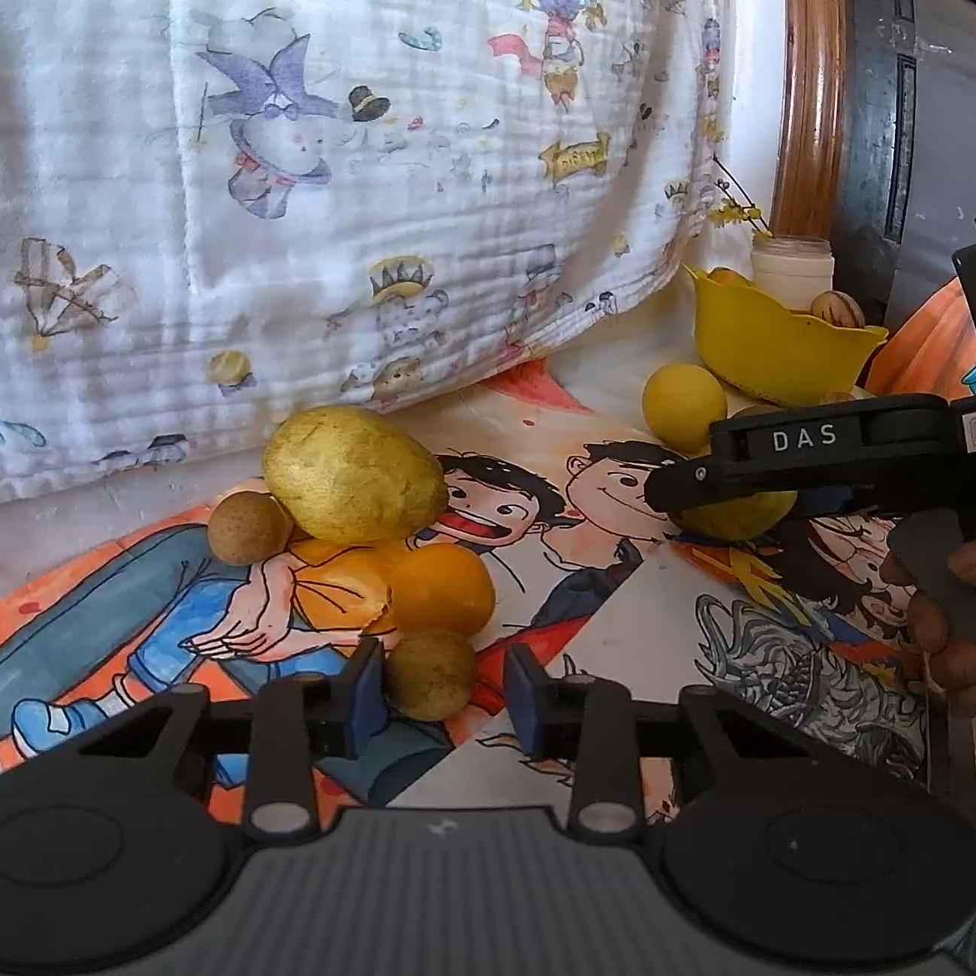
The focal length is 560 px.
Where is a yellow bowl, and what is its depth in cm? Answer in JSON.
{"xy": [775, 353], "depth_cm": 39.4}
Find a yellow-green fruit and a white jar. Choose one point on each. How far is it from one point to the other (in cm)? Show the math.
Yellow-green fruit: pixel (353, 479), depth: about 19.3 cm
White jar: pixel (791, 269), depth: about 37.3 cm
Offset in the image plane: about 38.5 cm
Depth offset = 37.3 - 19.3 = 18.0 cm
Distance = sqrt(offset in the image plane^2 + depth offset^2) = sqrt(38.5^2 + 18.0^2) = 42.5 cm
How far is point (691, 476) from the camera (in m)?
0.176
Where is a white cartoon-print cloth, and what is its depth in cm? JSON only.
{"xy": [128, 232], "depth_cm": 12.4}
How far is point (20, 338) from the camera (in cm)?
11.6
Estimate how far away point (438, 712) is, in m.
0.147
